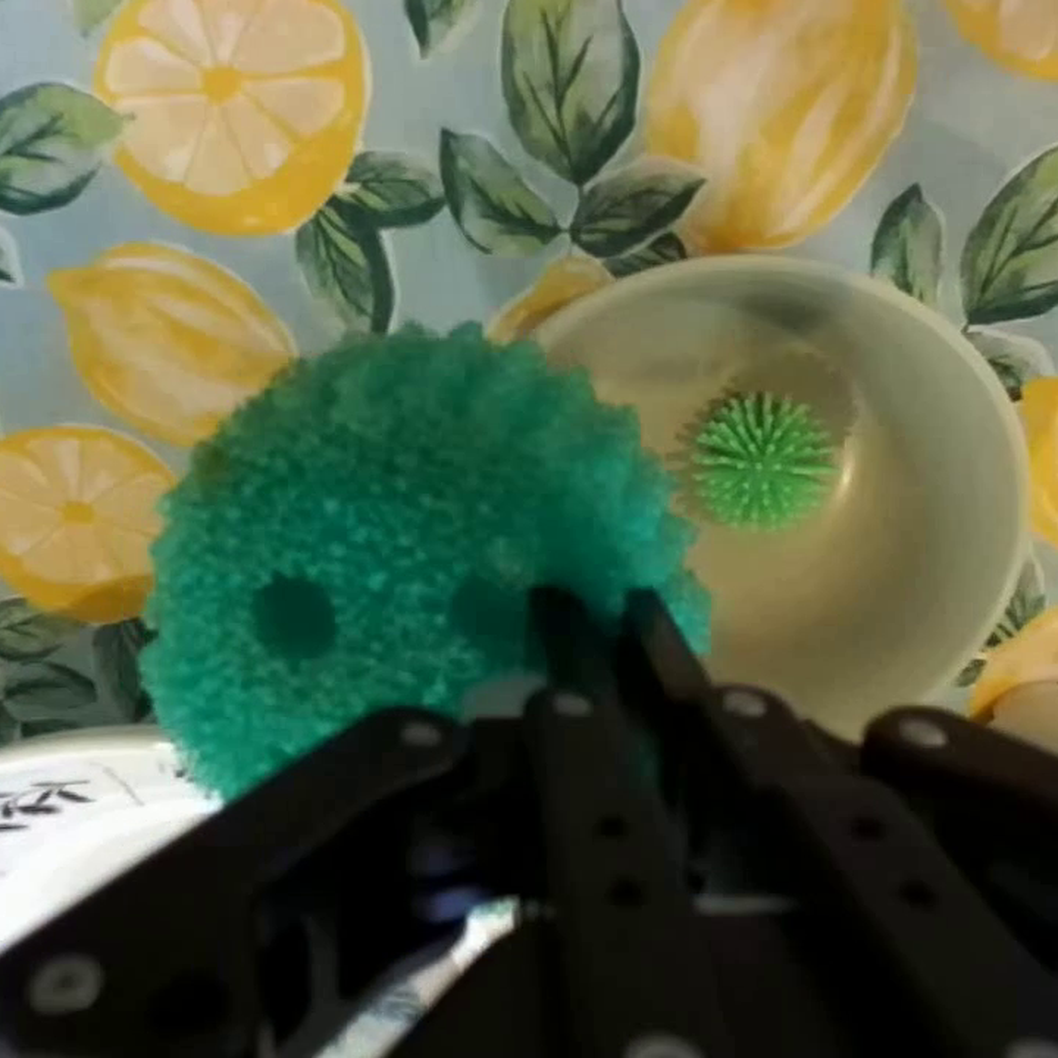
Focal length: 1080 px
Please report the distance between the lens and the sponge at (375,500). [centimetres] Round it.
16
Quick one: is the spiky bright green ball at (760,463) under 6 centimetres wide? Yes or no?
yes
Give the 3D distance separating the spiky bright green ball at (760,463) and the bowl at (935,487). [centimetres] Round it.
5
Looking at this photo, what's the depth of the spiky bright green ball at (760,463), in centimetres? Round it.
32
